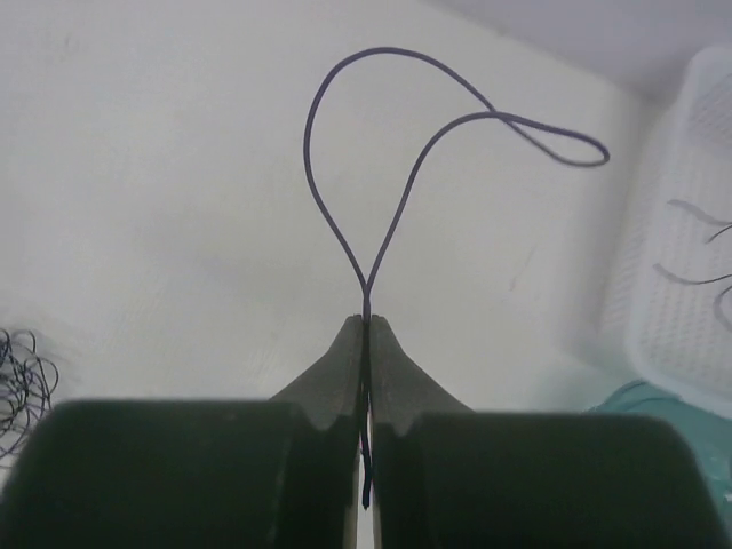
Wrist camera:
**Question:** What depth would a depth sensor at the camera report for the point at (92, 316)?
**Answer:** roughly 44.7 centimetres

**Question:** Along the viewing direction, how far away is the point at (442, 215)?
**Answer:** roughly 52.2 centimetres

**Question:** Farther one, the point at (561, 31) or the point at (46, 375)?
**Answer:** the point at (561, 31)

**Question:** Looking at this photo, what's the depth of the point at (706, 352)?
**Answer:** roughly 51.8 centimetres

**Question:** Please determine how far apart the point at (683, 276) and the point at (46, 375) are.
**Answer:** roughly 71.1 centimetres

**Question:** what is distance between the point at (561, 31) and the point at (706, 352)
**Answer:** roughly 40.7 centimetres

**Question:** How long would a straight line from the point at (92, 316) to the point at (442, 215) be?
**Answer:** roughly 38.9 centimetres

